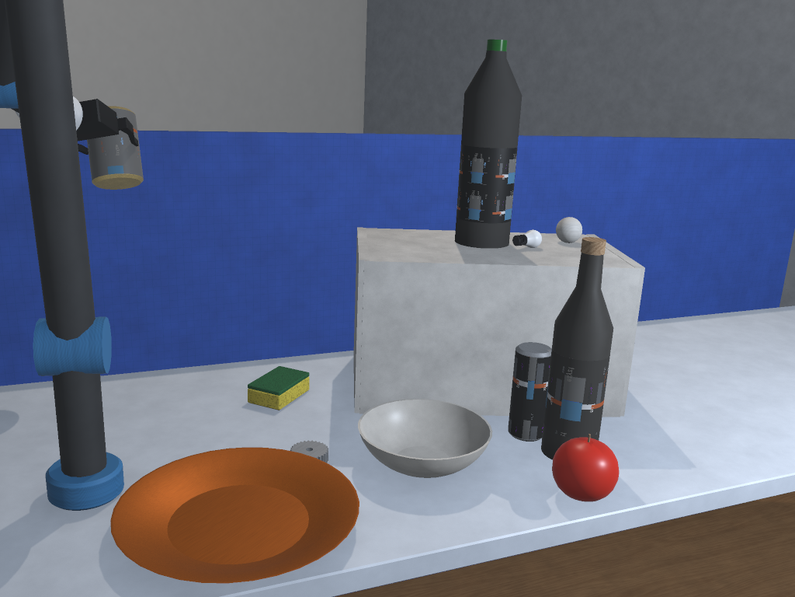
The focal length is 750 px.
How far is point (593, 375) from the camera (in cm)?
96.9
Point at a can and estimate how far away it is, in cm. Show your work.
Position in the image: (529, 391)
Edges: (523, 440), (534, 342)
Apparent span = √((534 − 523)² + (440 − 342)²) = 99 px
Physical span ≈ 14.0 cm
Distance from the camera = focal length × physical span / apparent span = 750 × 14.0 / 99 = 106.1 cm
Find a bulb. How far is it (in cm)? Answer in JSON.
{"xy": [528, 239], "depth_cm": 117.1}
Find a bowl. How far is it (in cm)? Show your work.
Position in the image: (425, 436)
Edges: (362, 438), (491, 438)
Apparent span = 491 − 362 = 129 px
Physical span ≈ 17.0 cm
Distance from the camera = focal length × physical span / apparent span = 750 × 17.0 / 129 = 98.8 cm
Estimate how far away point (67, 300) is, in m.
0.790
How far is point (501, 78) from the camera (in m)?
1.112
